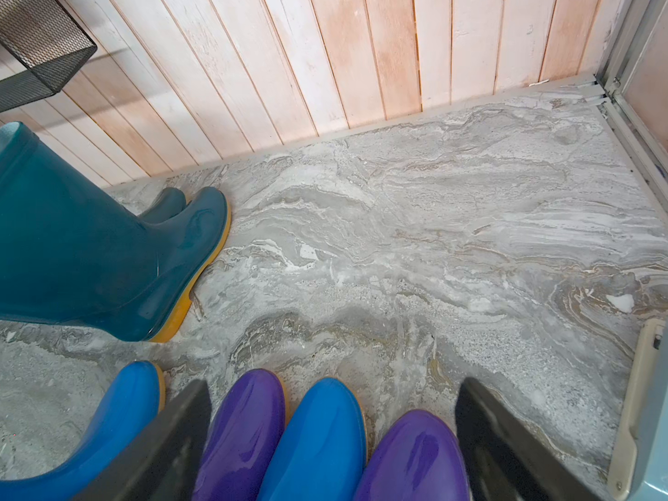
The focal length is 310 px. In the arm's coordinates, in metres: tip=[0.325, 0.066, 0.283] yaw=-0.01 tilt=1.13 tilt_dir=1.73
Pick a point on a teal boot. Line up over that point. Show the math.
Teal boot: at (28, 248)
Spot straight below the gripper: (420, 443)
Gap right in the image ≈ -0.329 m
Gap up in the image ≈ 0.138 m
Image right, in the arm's axes = (cos(yaw), sin(yaw)) = (cos(-0.01), sin(-0.01)) = (1.000, -0.010)
Image up, in the arm's axes = (-sin(yaw), cos(yaw)) = (0.010, 1.000)
Move = gap right · image right + gap up · image up = -0.329 · (1.000, -0.010) + 0.138 · (0.010, 1.000) = (-0.328, 0.141) m
New position = tip + move = (0.325, 0.066) + (-0.328, 0.141) = (-0.003, 0.207) m
Length of the move = √((-0.328)² + 0.141²) = 0.357 m
Lined up already (within 0.02 m)? 0.357 ≥ 0.02, so no
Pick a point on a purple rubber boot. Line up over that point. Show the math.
Purple rubber boot: at (250, 419)
Spot straight below the gripper: (420, 443)
Gap right in the image ≈ -0.167 m
Gap up in the image ≈ 0.019 m
Image right, in the arm's axes = (cos(yaw), sin(yaw)) = (cos(-0.01), sin(-0.01)) = (1.000, -0.010)
Image up, in the arm's axes = (-sin(yaw), cos(yaw)) = (0.010, 1.000)
Move = gap right · image right + gap up · image up = -0.167 · (1.000, -0.010) + 0.019 · (0.010, 1.000) = (-0.167, 0.021) m
New position = tip + move = (0.325, 0.066) + (-0.167, 0.021) = (0.158, 0.087) m
Length of the move = √((-0.167)² + 0.021²) = 0.168 m
Lined up already (within 0.02 m)? 0.168 ≥ 0.02, so no
